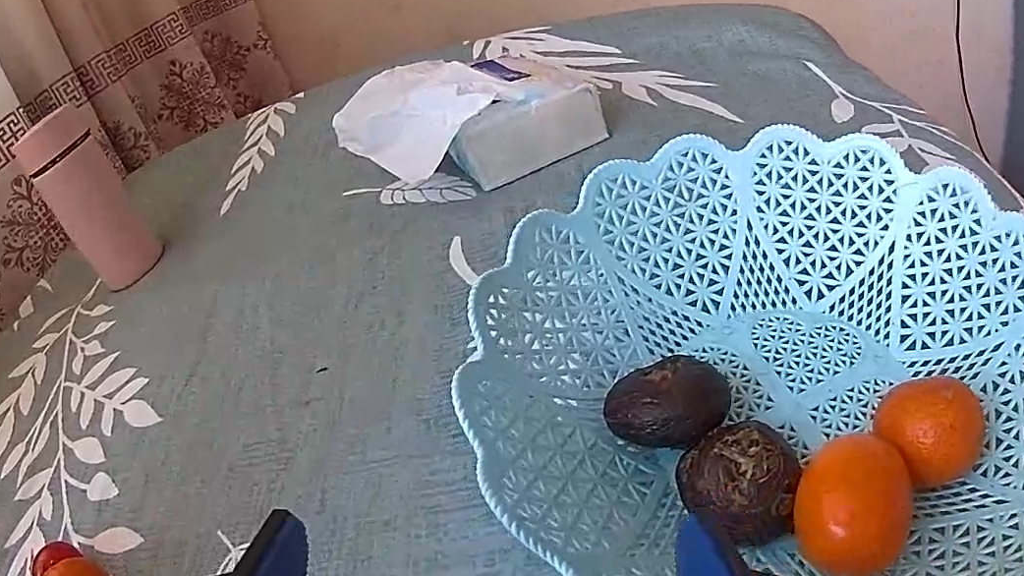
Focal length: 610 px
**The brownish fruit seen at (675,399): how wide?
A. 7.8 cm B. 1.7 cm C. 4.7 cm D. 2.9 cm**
D. 2.9 cm

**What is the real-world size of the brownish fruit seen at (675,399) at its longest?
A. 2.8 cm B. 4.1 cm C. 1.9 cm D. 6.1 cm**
B. 4.1 cm

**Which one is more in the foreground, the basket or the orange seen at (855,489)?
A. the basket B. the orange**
B. the orange

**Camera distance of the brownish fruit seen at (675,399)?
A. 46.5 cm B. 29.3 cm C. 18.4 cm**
C. 18.4 cm

